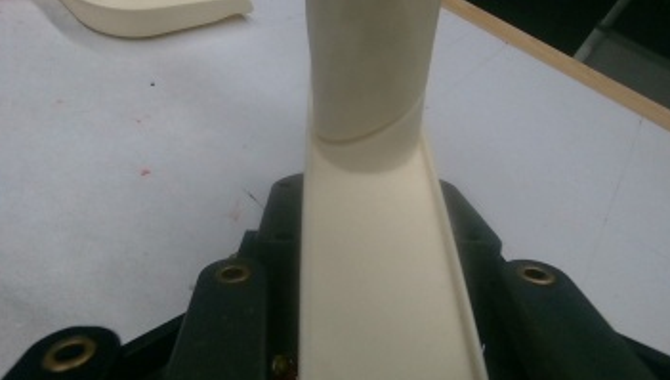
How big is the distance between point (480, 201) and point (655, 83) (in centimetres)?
150.9

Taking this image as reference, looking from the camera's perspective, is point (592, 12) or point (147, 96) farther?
point (592, 12)

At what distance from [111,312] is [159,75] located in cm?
13.6

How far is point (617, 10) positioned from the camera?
1306 mm

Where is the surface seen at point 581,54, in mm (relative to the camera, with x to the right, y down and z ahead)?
(829, -457, 1415)

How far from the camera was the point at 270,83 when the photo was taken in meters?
0.241

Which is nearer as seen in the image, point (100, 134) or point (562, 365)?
point (562, 365)

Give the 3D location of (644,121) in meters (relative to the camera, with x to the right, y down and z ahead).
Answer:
(0.239, -0.053, 0.325)

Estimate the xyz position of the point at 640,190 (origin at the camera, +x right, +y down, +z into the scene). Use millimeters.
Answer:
(190, 0, 261)

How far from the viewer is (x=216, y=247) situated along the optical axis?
0.161m

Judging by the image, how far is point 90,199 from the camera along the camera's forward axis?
0.531 ft

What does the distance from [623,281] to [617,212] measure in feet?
0.171

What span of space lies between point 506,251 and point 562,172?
0.285 feet

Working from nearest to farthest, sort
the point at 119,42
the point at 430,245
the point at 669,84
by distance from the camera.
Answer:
the point at 430,245
the point at 119,42
the point at 669,84

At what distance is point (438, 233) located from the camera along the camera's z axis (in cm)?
8.2

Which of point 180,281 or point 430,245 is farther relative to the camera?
point 180,281

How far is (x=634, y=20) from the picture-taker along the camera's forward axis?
4.237 feet

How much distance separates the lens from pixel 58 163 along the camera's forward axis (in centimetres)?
16.9

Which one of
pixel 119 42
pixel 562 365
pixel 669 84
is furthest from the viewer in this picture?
pixel 669 84

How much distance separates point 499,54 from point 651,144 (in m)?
0.128

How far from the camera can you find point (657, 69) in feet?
4.336

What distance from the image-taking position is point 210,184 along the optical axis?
0.596ft
